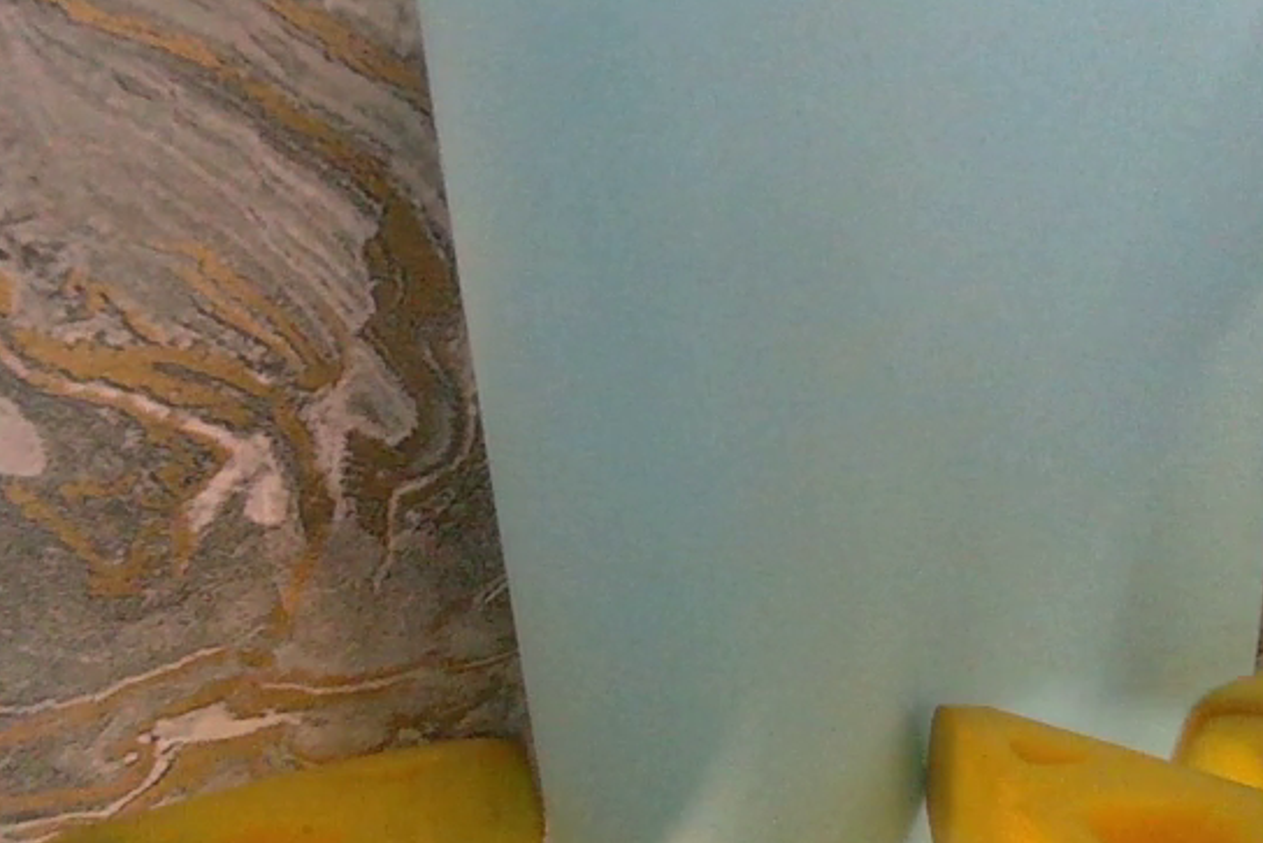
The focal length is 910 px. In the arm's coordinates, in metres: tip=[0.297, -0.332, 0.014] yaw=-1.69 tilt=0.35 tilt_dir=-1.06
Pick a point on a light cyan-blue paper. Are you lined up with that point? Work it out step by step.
Light cyan-blue paper: pixel (878, 184)
Spot straight below the gripper: (704, 759)
Error right in the picture ≈ 0.016 m
Error up in the picture ≈ 0.057 m
Picture right, in the arm's axes = (cos(yaw), sin(yaw)) = (cos(-1.69), sin(-1.69)) = (-0.119, -0.993)
Picture up, in the arm's axes = (-sin(yaw), cos(yaw)) = (0.993, -0.119)
Move = error right × picture right + error up × picture up = 0.016 × (-0.119, -0.993) + 0.057 × (0.993, -0.119) = (0.055, -0.023) m
Target = tip + move = (0.297, -0.332) + (0.055, -0.023) = (0.352, -0.355) m
Distance to move = √(0.055² + (-0.023)²) = 0.060 m
Lined up (within 0.02 m)? 0.060 ≥ 0.02, so no
